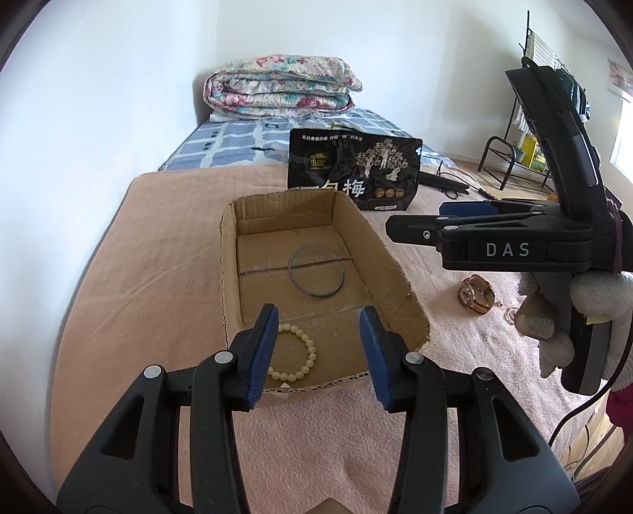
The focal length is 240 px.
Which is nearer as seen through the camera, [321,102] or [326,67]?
[326,67]

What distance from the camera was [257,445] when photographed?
0.159 meters

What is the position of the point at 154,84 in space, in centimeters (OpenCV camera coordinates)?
(-46.6, -47.2, 45.9)

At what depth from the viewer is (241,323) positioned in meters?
0.244

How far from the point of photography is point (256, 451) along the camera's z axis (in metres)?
0.155

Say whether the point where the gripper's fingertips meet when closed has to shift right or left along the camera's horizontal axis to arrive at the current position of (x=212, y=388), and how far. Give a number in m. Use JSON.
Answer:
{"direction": "left", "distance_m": 0.032}

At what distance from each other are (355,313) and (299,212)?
17.6 centimetres

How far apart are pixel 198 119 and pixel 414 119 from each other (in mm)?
1519

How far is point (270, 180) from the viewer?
501mm

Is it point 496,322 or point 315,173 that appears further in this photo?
point 315,173

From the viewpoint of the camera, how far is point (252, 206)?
0.337 metres

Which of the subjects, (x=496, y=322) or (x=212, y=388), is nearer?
(x=212, y=388)

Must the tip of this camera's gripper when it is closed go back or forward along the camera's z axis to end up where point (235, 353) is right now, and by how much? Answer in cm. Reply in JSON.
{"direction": "back", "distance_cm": 4.9}

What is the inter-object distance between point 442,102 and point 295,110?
131.4cm

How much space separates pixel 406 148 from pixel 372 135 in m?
0.072

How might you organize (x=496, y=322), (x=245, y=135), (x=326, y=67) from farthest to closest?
(x=326, y=67) → (x=245, y=135) → (x=496, y=322)

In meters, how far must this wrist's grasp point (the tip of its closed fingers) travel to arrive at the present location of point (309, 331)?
0.126

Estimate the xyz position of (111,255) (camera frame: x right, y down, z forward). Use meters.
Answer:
(-0.336, 0.010, 0.294)

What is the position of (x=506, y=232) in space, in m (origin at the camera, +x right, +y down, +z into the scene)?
(0.084, -0.008, 0.084)

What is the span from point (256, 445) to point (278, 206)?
11.97 inches

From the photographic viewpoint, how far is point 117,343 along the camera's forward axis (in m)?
0.200

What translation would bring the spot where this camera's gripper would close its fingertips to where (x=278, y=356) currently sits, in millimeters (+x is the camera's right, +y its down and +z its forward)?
(-38, 70, 90)

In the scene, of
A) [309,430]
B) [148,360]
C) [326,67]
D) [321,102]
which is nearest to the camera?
[309,430]

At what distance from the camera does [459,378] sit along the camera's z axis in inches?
2.67

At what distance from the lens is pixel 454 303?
29.2 centimetres

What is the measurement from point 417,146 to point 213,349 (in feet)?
1.433

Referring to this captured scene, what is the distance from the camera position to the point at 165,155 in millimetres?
636
